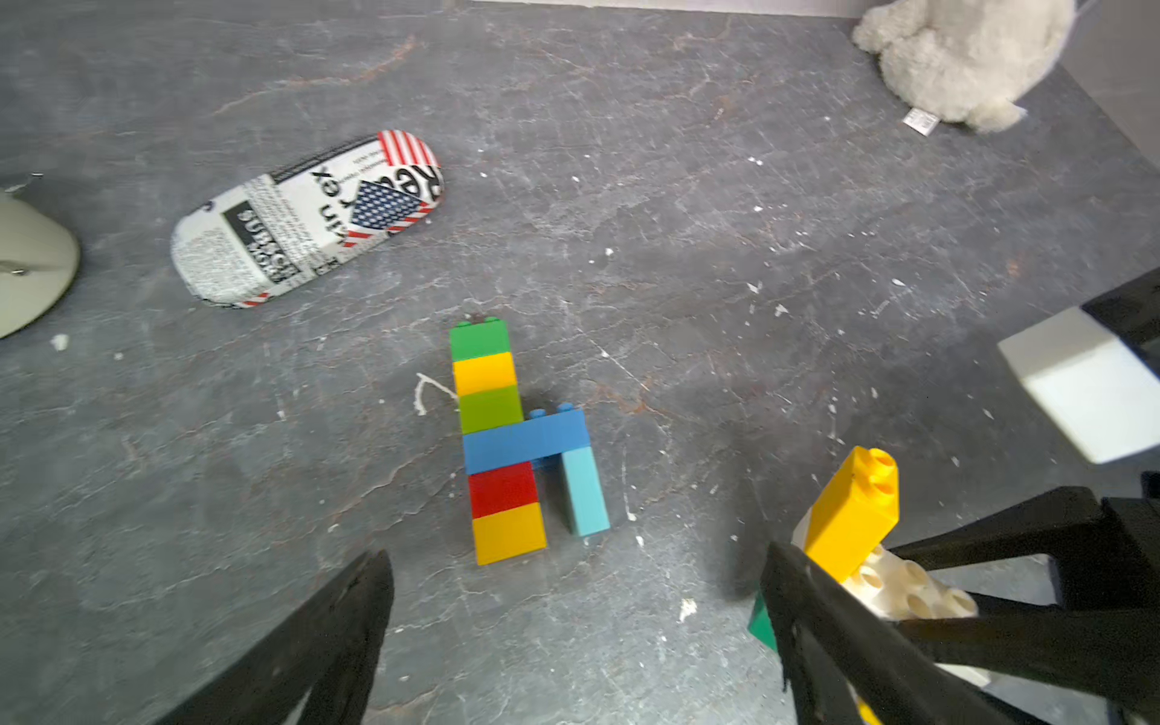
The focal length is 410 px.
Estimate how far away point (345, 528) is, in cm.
21.0
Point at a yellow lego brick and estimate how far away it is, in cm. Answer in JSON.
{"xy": [509, 532], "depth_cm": 19.0}
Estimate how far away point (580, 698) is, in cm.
19.4
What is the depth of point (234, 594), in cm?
19.4
